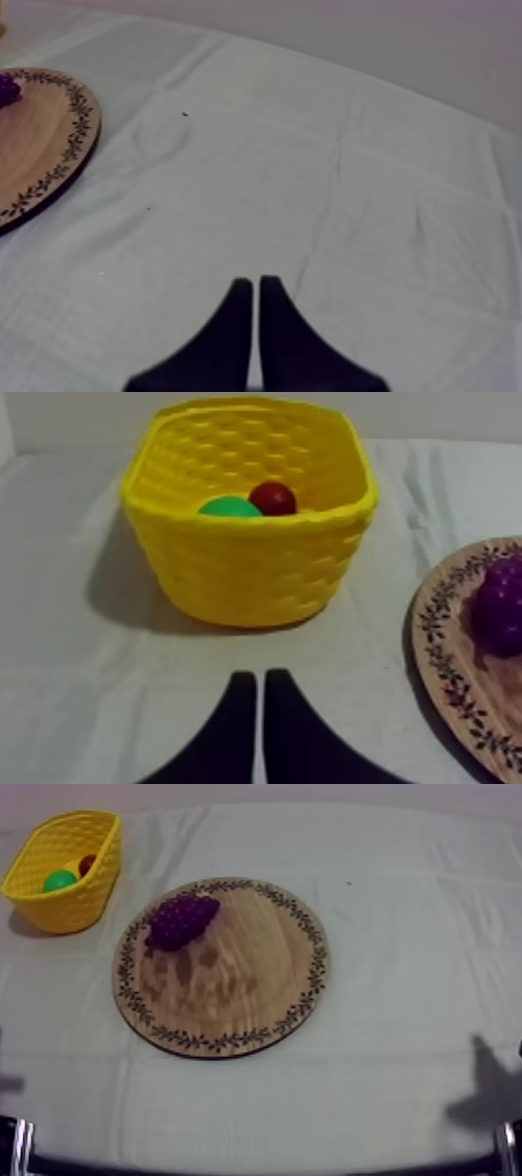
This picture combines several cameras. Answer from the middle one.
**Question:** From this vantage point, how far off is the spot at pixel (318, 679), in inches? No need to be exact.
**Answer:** 14 in

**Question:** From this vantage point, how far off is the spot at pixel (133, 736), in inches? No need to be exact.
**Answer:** 12 in

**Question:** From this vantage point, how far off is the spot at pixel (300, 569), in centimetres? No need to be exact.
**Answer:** 34 cm

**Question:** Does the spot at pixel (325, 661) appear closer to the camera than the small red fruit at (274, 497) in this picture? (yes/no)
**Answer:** yes

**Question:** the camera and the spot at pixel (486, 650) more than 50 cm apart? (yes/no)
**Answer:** no

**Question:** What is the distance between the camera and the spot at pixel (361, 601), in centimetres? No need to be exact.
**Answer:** 40 cm

